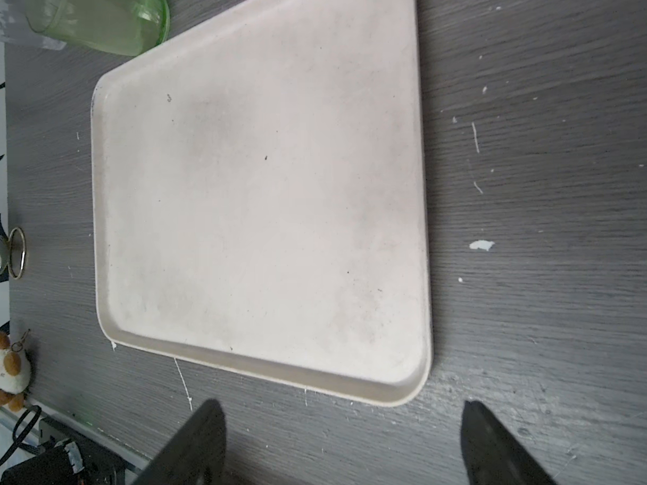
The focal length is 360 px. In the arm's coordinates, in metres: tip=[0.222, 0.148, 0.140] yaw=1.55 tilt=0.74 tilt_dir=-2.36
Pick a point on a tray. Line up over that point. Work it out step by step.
Tray: at (260, 181)
Going straight down, the gripper lands at: (478, 316)
Gap right in the image ≈ -0.164 m
Gap up in the image ≈ 0.080 m
Image right, in the arm's axes = (cos(yaw), sin(yaw)) = (cos(1.55), sin(1.55)) = (0.021, 1.000)
Image up, in the arm's axes = (-sin(yaw), cos(yaw)) = (-1.000, 0.021)
Move = gap right × image right + gap up × image up = -0.164 × (0.021, 1.000) + 0.080 × (-1.000, 0.021) = (-0.083, -0.162) m
Goal = tip + move = (0.222, 0.148) + (-0.083, -0.162) = (0.139, -0.014) m
Length of the move = √((-0.083)² + (-0.162)²) = 0.182 m
Lined up before the move (within 0.02 m)? 0.182 ≥ 0.02, so no
